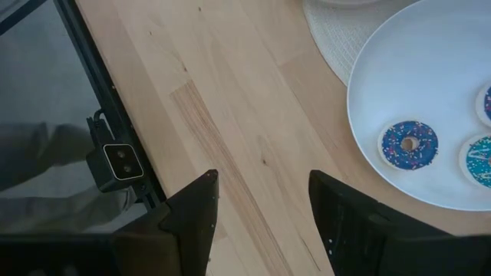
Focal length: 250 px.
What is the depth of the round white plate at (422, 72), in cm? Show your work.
Actual size ≈ 11.7 cm
Edge pixels: (347, 105), (474, 105)
Size in the image = 474 - 347 = 127 px
Depth = focal length × actual size / size in the image = 250 × 11.7 / 127 = 23.0 cm
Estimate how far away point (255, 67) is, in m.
0.283
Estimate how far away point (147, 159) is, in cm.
30.8
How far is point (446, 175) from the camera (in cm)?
22.2
